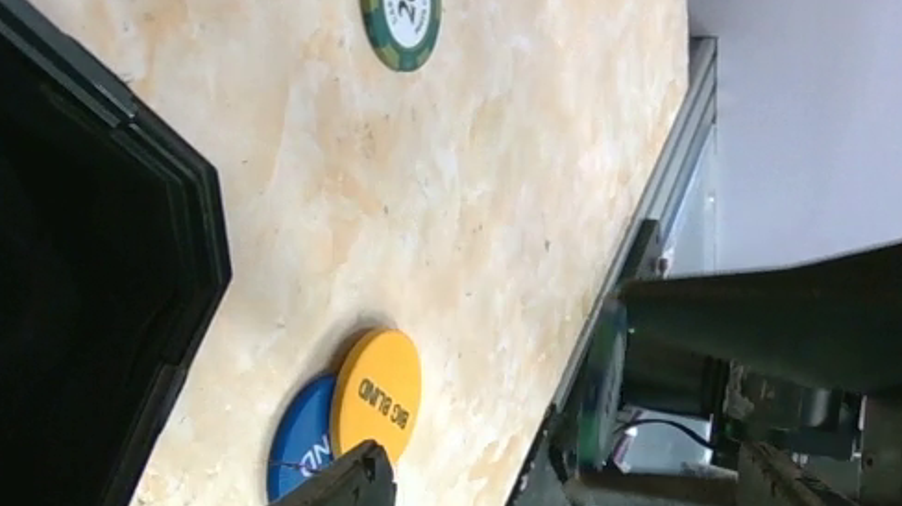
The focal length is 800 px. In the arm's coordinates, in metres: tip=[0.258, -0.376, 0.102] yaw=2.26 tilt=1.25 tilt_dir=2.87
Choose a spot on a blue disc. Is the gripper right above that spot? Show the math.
Blue disc: at (304, 445)
Spot straight below the gripper: (563, 461)
Offset right in the image ≈ 0.034 m, after correcting for the viewing angle (in raw pixels, the point is left of the landing spot)
Offset up in the image ≈ -0.026 m
Image right, in the arm's axes = (cos(yaw), sin(yaw)) = (cos(2.26), sin(2.26)) = (-0.636, 0.772)
Image up, in the arm's axes = (-sin(yaw), cos(yaw)) = (-0.772, -0.636)
Move = offset right · image right + offset up · image up = 0.034 · (-0.636, 0.772) + (-0.026) · (-0.772, -0.636) = (-0.002, 0.043) m
New position = tip + move = (0.258, -0.376) + (-0.002, 0.043) = (0.256, -0.333) m
Distance to move = √((-0.002)² + 0.043²) = 0.043 m
Lined up (within 0.02 m)? 0.043 ≥ 0.02, so no
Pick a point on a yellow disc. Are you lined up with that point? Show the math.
Yellow disc: at (379, 375)
Spot straight below the gripper: (563, 461)
Offset right in the image ≈ 0.067 m, after correcting for the viewing angle (in raw pixels, the point is left of the landing spot)
Offset up in the image ≈ -0.015 m, after correcting for the viewing angle (in raw pixels, the point is above the landing spot)
Image right, in the arm's axes = (cos(yaw), sin(yaw)) = (cos(2.26), sin(2.26)) = (-0.636, 0.772)
Image up, in the arm's axes = (-sin(yaw), cos(yaw)) = (-0.772, -0.636)
Move = offset right · image right + offset up · image up = 0.067 · (-0.636, 0.772) + (-0.015) · (-0.772, -0.636) = (-0.031, 0.061) m
New position = tip + move = (0.258, -0.376) + (-0.031, 0.061) = (0.227, -0.315) m
Distance to move = √((-0.031)² + 0.061²) = 0.068 m
Lined up (within 0.02 m)? 0.068 ≥ 0.02, so no
